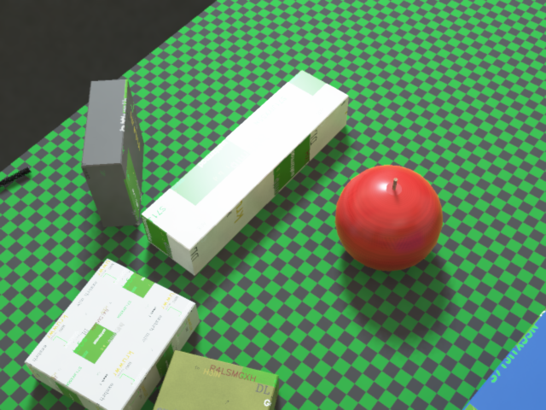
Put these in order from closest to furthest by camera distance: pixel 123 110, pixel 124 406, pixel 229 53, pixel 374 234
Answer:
pixel 124 406, pixel 374 234, pixel 123 110, pixel 229 53

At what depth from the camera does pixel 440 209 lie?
0.503 m

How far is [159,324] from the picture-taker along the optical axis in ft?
1.575

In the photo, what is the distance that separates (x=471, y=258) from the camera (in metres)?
0.537

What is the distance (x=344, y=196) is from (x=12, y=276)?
0.251 metres

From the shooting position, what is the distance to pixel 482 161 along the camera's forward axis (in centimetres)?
59.1

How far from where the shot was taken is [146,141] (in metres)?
0.610

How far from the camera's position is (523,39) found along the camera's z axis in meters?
0.673

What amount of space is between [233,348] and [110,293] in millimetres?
92

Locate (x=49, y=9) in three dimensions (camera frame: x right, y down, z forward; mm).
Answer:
(-273, -238, 885)

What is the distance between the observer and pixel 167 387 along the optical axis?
45.6 centimetres

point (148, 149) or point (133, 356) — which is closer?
point (133, 356)

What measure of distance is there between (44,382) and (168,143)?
220 millimetres

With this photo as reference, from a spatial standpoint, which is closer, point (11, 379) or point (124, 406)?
point (124, 406)

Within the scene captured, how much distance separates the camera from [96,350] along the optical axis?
1.542 ft

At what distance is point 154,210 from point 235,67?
0.634 feet

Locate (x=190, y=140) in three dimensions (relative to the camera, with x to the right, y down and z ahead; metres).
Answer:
(-0.069, -0.054, 0.610)
